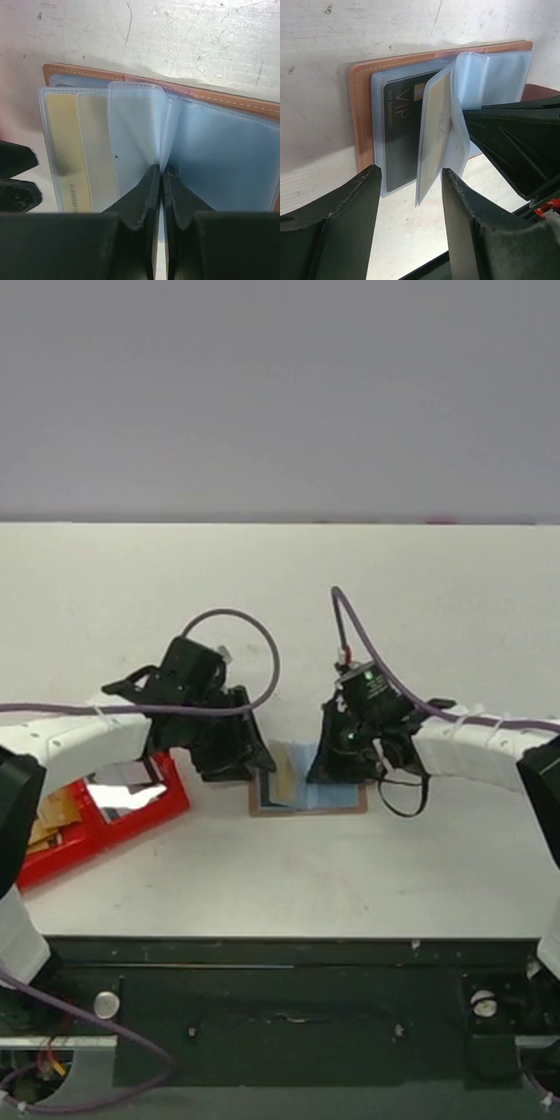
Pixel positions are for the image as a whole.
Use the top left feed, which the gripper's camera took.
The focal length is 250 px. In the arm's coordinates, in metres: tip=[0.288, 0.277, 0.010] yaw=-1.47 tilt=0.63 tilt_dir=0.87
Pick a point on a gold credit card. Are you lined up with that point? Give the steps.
Gold credit card: at (67, 140)
Where the gripper would land if lowered vertically: (164, 167)
Gap right in the image ≈ -0.045 m
Gap up in the image ≈ 0.021 m
Image right, in the arm's axes = (cos(yaw), sin(yaw)) = (cos(-1.47), sin(-1.47)) = (0.101, -0.995)
Image up, in the arm's axes = (-sin(yaw), cos(yaw)) = (0.995, 0.101)
Move = gap right × image right + gap up × image up = -0.045 × (0.101, -0.995) + 0.021 × (0.995, 0.101) = (0.016, 0.047) m
Goal = tip + move = (0.288, 0.277) + (0.016, 0.047) = (0.304, 0.324) m
Length of the move = √(0.016² + 0.047²) = 0.050 m
Lined up (within 0.02 m)? 0.050 ≥ 0.02, so no
